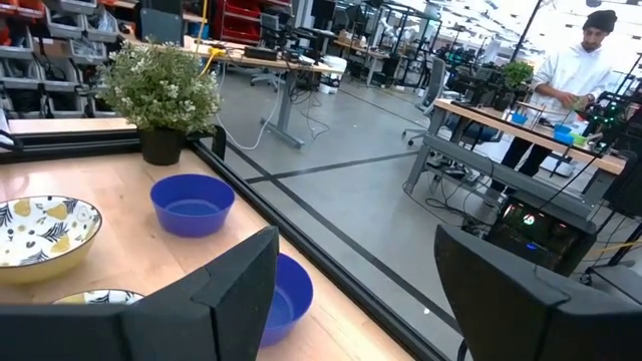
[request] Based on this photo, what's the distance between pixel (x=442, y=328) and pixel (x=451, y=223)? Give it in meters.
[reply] About 1.17 m.
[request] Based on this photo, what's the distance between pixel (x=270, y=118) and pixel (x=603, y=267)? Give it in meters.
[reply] About 3.23 m.
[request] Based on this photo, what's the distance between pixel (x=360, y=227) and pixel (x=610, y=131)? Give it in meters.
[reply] About 1.89 m.
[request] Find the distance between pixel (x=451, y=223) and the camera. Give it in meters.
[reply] 2.60 m.
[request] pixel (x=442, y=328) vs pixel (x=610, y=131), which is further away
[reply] Pixel (x=610, y=131) is further away.
